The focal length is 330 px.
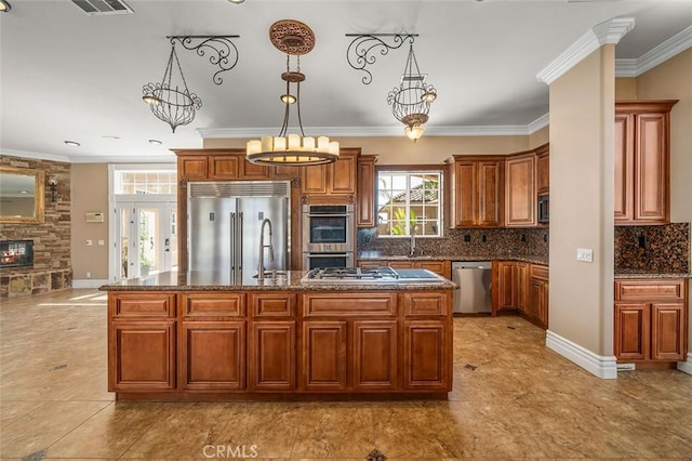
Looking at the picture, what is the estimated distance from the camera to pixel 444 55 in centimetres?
323

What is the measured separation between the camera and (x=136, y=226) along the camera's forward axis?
736 centimetres

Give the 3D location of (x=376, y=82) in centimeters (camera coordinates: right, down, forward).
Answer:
(36, -171, 379)

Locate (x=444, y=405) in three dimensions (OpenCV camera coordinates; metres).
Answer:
(0.75, 1.32, 2.48)

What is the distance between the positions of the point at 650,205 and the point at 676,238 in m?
0.41

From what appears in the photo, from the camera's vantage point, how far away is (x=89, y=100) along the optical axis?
4.30m

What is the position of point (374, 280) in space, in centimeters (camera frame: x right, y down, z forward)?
(22, 39, 255)

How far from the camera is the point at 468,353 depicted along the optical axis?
3.55 m

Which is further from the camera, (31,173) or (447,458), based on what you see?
(31,173)

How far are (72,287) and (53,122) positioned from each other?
4049 millimetres

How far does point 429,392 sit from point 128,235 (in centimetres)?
746

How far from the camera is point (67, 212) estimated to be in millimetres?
7332

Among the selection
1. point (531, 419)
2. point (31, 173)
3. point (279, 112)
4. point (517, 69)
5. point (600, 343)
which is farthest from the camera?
point (31, 173)

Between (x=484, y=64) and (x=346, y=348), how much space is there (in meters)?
3.15

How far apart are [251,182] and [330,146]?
2.83 metres

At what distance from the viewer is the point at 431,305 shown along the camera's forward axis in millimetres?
2453

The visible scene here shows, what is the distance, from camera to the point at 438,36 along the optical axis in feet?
9.56

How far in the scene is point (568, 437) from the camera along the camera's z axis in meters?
2.08

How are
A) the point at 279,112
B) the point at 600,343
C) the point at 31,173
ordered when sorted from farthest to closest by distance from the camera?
the point at 31,173 > the point at 279,112 > the point at 600,343

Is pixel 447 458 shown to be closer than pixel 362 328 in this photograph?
Yes

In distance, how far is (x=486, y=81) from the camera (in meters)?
3.82

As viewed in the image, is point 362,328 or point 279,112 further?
point 279,112

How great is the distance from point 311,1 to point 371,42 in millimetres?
739
